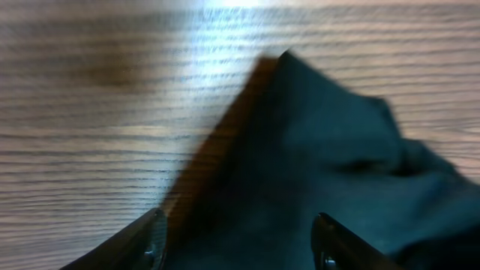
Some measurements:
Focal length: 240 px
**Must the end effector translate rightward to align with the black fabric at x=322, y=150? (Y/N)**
Y

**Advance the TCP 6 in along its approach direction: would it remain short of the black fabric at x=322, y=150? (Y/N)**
N

